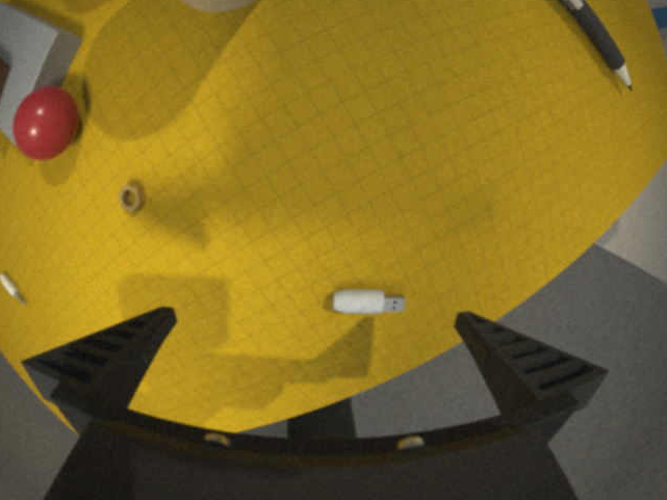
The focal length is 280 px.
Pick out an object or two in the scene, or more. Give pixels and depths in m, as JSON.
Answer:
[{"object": "ball", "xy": [46, 123], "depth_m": 0.069}, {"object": "plug", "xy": [367, 301], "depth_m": 0.137}, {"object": "nut", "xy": [127, 200], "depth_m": 0.115}]

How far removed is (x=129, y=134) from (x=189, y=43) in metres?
0.054

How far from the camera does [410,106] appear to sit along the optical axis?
115 mm

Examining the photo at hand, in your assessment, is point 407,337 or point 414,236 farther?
point 407,337

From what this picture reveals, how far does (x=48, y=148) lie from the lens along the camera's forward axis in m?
0.077

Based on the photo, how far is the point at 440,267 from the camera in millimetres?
146

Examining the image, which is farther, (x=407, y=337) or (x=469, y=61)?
(x=407, y=337)

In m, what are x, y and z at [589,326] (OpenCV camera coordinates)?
(0.408, 0.126, 0.307)

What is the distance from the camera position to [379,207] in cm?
13.1

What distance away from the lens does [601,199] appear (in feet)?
0.466

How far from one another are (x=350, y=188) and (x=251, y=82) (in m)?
0.067

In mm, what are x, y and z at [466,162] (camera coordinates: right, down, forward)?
(67, -43, 126)

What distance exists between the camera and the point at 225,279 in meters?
0.138

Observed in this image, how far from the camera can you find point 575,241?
15.2 cm

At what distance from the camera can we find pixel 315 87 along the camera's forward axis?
0.357ft

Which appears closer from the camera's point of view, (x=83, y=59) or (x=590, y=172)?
(x=83, y=59)

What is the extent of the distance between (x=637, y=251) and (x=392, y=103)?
2.784 metres

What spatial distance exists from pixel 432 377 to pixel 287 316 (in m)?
0.383
